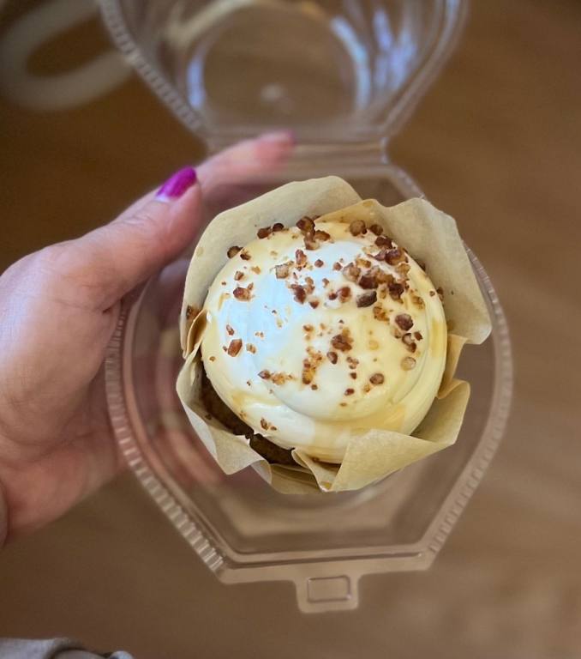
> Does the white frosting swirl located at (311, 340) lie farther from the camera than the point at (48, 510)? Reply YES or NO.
NO
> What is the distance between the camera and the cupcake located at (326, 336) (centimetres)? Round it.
33
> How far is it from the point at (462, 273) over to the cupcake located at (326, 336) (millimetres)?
54
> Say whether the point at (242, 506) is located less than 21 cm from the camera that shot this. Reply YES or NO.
NO
